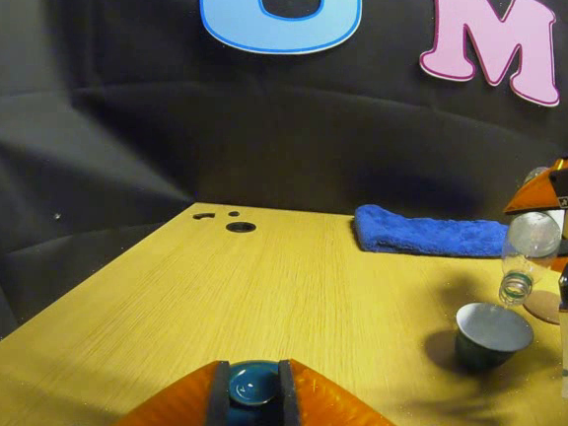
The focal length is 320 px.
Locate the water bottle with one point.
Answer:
[529, 248]

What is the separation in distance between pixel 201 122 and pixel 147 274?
1.163ft

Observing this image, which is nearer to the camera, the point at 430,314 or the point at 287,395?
the point at 287,395

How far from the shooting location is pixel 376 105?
527mm

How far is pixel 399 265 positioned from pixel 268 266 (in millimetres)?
198

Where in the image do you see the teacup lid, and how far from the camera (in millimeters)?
[251,387], 114 millimeters

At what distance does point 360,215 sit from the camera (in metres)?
0.609

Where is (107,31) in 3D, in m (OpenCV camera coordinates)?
(-0.334, -0.425, 0.462)

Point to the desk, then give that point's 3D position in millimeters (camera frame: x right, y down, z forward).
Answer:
[247, 293], at (-41, 104, 349)

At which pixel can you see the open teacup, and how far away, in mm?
(491, 336), 224 mm

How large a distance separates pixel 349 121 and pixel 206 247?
0.354 metres

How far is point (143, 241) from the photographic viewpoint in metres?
0.480

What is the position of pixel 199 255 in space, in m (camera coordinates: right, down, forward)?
(-0.122, 0.071, 0.444)

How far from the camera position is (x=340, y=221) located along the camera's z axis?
24.81 inches

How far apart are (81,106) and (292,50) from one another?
1.448ft

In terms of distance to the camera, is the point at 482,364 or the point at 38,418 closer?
the point at 38,418

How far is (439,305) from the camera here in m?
0.337

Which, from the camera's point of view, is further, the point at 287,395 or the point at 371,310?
the point at 371,310

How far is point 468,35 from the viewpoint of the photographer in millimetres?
428

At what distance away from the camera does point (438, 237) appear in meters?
0.529

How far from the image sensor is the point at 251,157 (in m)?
0.605
